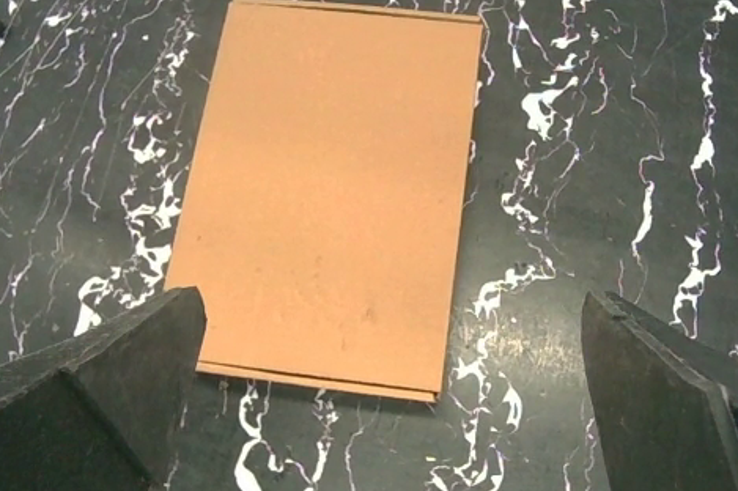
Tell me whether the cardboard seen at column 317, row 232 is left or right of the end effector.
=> Left
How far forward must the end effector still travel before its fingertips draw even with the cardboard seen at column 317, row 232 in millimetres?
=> 195 mm
